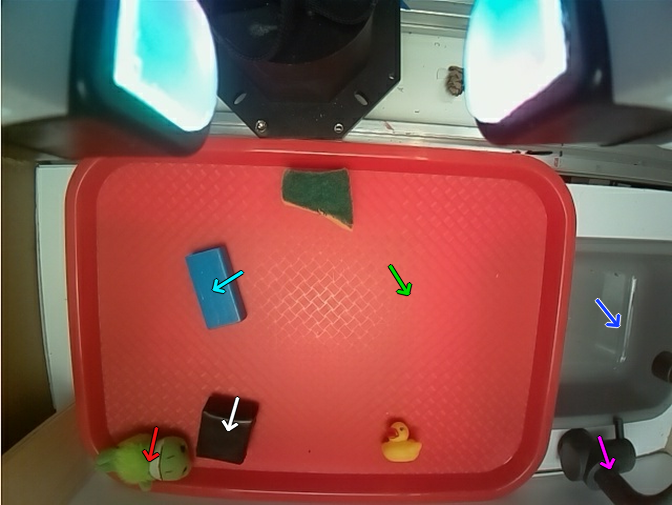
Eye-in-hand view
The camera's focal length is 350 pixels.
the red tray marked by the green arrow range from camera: 30.1 cm.
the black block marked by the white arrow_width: 4.3 cm.
